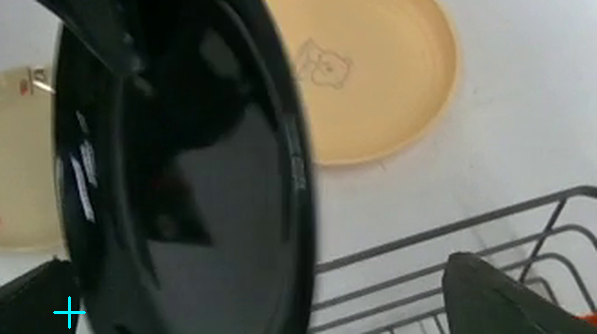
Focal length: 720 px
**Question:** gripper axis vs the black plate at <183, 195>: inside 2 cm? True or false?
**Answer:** False.

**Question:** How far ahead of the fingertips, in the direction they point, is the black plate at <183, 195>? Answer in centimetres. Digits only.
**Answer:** 5.6

